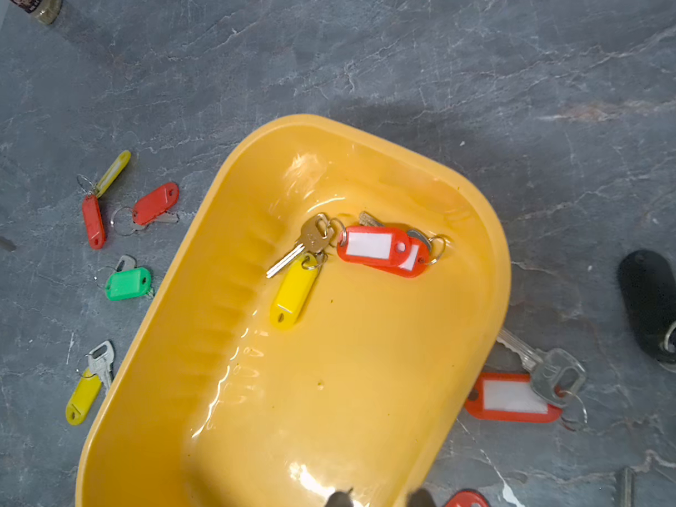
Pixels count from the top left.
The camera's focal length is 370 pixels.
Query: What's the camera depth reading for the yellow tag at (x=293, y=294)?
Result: about 241 millimetres
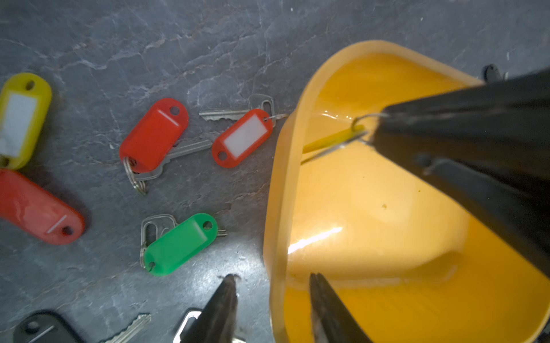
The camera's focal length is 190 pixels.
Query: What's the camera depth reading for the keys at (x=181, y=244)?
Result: about 125 millimetres
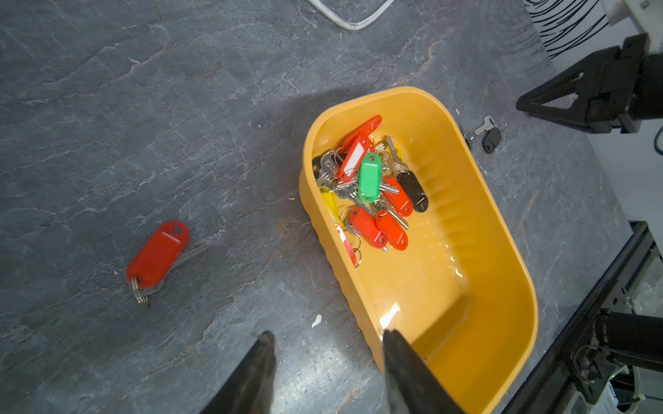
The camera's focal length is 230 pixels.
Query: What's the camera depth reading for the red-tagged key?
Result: about 169 millimetres
